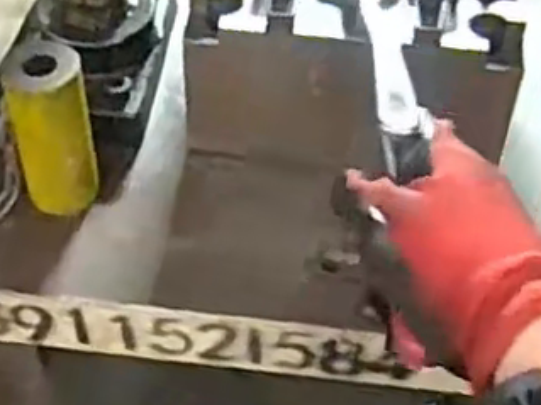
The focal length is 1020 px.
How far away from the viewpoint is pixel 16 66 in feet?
1.71

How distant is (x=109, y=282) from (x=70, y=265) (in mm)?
25

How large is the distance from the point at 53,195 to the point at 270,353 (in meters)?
0.15

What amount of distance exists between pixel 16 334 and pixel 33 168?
93mm

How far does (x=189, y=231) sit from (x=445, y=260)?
226mm

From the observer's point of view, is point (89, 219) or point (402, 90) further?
point (89, 219)

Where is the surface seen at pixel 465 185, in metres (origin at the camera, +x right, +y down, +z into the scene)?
(0.075, -0.007, 0.395)

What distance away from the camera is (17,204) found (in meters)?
0.58

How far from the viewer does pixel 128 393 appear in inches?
26.27

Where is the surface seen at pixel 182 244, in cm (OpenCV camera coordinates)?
(-4.8, 2.3, 55.9)

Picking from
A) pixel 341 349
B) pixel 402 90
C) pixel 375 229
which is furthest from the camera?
pixel 341 349

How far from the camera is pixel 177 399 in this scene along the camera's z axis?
672 millimetres

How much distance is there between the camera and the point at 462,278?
36.5 cm

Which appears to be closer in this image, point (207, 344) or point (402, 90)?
point (402, 90)

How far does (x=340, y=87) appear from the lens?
1.823 ft

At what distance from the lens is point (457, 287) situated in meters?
0.37

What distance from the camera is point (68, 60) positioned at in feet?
1.70

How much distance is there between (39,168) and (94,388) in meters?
0.18

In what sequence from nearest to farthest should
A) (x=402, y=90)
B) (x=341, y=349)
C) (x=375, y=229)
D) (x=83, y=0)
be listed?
(x=375, y=229)
(x=402, y=90)
(x=341, y=349)
(x=83, y=0)

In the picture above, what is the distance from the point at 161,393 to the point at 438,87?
0.925 feet

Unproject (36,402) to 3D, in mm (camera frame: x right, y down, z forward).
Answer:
(-155, 132, 676)

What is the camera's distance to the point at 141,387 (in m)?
0.67
